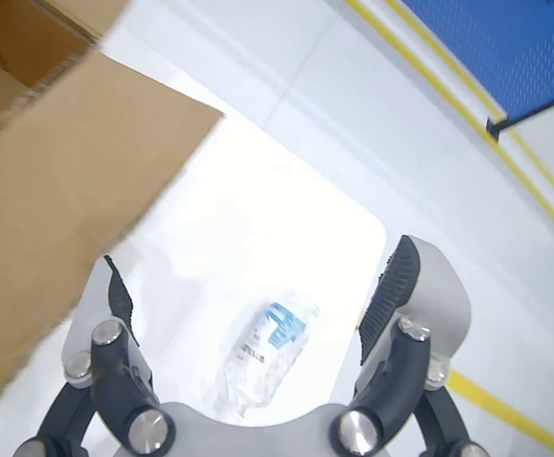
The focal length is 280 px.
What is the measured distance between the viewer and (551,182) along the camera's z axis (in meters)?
2.095

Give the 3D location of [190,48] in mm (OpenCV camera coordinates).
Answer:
(-349, -717, 1110)

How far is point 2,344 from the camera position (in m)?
0.138

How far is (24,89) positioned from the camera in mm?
317

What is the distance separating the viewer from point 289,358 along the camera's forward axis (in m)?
0.359

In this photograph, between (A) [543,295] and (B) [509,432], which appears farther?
(A) [543,295]

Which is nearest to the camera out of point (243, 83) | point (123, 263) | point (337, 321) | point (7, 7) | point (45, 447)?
point (45, 447)

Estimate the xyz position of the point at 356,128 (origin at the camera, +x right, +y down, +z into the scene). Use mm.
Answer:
(385, -473, 1392)

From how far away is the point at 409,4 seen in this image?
1.601 m

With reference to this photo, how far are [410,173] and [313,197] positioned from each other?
1.225 m

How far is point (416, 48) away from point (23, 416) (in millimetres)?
2256

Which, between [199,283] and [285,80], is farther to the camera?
[285,80]

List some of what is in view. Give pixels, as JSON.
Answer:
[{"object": "clear plastic bottle", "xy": [265, 358]}]

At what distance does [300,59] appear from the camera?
1.350m

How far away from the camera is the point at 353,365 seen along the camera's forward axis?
106.7 centimetres

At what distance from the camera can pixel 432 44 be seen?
1.744 m

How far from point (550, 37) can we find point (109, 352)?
2.263 m

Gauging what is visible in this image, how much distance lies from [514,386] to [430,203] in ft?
3.475
